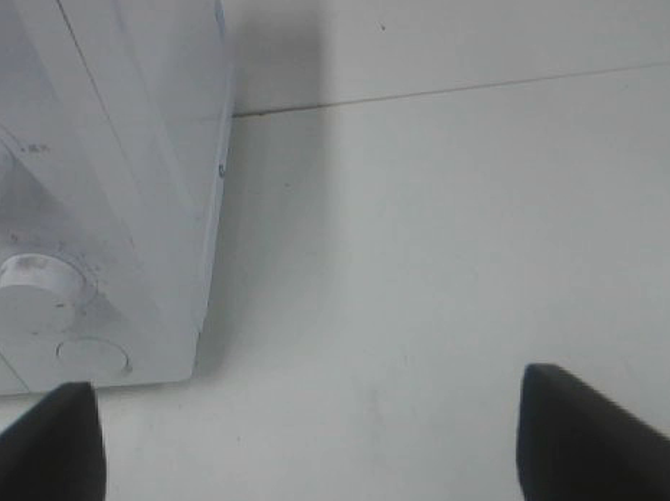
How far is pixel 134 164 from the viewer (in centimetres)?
31.9

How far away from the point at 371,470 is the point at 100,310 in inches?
5.98

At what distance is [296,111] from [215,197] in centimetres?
13.5

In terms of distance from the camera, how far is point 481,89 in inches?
22.22

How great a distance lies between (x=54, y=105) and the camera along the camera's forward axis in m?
0.249

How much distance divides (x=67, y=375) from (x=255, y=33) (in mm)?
387

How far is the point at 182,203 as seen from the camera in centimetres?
39.2

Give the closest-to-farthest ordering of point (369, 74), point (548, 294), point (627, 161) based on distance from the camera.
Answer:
point (548, 294), point (627, 161), point (369, 74)

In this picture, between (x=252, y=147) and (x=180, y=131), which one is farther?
(x=252, y=147)

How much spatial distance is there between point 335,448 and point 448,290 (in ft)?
0.400

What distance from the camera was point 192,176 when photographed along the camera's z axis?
414 millimetres

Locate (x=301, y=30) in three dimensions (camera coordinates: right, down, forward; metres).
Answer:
(-0.030, -0.198, 0.644)

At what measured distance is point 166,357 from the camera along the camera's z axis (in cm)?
36.2

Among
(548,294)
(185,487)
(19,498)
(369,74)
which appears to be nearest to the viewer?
(19,498)

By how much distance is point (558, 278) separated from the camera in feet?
1.424

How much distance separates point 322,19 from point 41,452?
61.2 centimetres

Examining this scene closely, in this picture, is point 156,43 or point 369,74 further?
point 369,74

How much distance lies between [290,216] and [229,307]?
83mm

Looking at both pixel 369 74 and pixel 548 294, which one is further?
pixel 369 74

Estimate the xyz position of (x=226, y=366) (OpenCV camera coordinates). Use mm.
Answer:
(-62, 66, 408)

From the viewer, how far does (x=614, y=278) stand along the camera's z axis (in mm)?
432

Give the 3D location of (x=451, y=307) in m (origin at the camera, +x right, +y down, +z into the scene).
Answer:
(0.068, 0.033, 0.424)

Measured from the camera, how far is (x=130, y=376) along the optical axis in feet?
1.222
